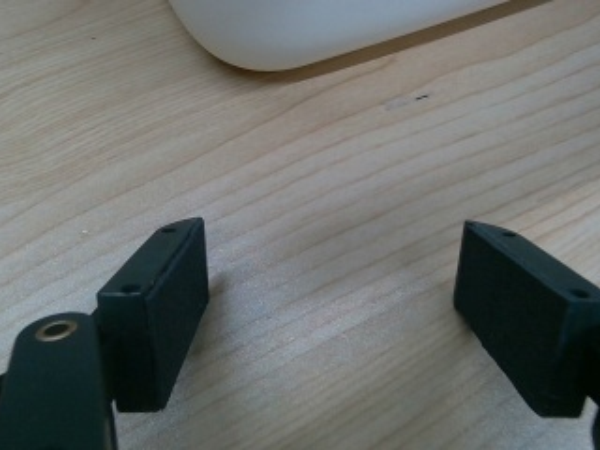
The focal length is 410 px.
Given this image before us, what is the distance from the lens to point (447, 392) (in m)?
0.10

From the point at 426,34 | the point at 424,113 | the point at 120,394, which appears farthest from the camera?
the point at 426,34

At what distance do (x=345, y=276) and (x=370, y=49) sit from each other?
0.309ft

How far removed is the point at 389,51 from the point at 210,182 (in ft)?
0.28

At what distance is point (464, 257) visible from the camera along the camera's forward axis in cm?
8.8

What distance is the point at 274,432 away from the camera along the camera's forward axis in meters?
0.09

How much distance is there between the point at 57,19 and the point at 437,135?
15.5cm

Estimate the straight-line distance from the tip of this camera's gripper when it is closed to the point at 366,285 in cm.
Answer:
1.4

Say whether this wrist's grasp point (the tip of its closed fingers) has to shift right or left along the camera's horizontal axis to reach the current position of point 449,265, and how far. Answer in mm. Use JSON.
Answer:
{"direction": "right", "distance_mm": 32}

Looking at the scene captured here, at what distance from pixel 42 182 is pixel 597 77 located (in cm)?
19.4

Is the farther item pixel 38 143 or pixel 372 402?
pixel 38 143

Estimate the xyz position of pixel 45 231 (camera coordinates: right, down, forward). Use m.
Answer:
(-0.072, 0.002, 0.113)

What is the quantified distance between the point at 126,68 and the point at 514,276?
14.2 cm

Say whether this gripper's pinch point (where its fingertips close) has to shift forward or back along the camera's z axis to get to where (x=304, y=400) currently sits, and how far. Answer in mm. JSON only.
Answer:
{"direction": "back", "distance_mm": 20}

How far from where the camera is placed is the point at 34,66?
0.15 meters

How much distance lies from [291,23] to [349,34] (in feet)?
0.07

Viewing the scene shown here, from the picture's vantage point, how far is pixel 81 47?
0.498 feet

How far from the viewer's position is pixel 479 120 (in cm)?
13.8

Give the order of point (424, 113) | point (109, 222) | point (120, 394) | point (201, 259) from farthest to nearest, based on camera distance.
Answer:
1. point (424, 113)
2. point (109, 222)
3. point (201, 259)
4. point (120, 394)

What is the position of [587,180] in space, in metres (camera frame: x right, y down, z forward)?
(0.089, -0.014, 0.126)

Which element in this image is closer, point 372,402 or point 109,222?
point 372,402

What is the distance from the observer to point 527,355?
68 mm

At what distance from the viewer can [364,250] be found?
0.369ft

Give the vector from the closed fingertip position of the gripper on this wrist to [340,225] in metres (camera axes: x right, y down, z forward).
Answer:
(0.003, -0.006, 0.004)

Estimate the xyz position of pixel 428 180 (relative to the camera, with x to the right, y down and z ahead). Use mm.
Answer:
(39, -13, 125)

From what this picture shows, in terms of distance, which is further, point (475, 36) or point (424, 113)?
point (475, 36)

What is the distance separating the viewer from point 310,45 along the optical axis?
13.0 centimetres
